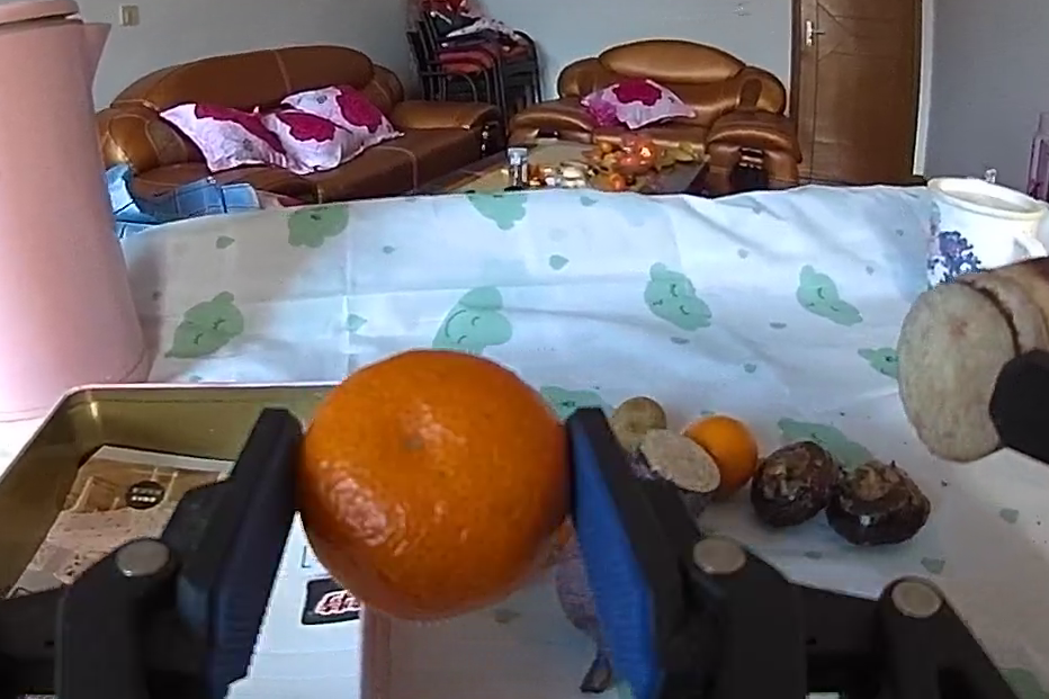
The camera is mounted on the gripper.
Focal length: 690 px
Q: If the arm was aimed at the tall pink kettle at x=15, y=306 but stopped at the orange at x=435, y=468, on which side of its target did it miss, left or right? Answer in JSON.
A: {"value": "right"}
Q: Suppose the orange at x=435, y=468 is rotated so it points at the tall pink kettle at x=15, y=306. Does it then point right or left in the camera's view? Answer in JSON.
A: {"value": "left"}
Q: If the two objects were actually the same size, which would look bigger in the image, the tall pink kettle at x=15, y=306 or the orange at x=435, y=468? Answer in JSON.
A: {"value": "the orange"}
